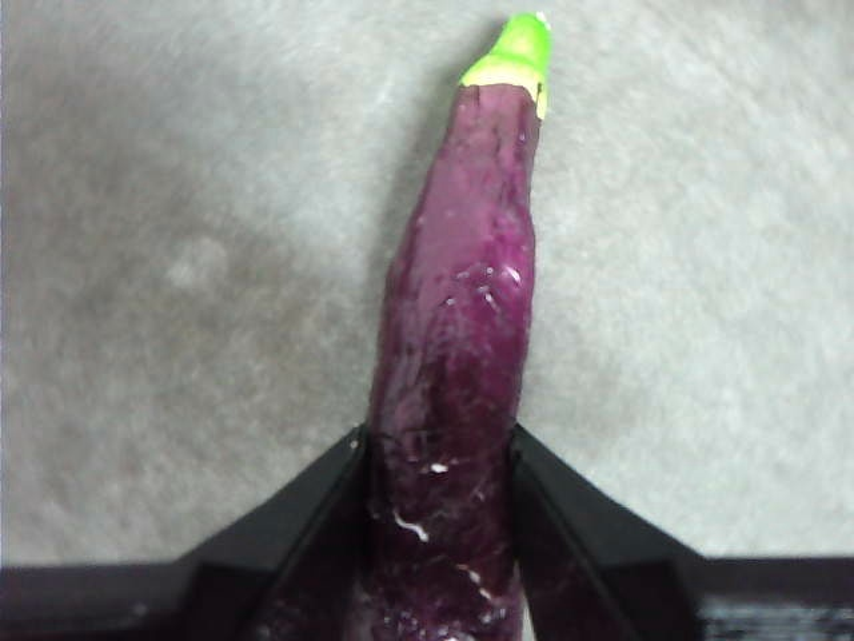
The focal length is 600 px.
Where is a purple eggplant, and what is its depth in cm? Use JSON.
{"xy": [441, 580], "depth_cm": 10.9}
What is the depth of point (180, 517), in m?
0.155
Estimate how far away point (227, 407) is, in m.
0.157
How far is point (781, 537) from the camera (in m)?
0.159
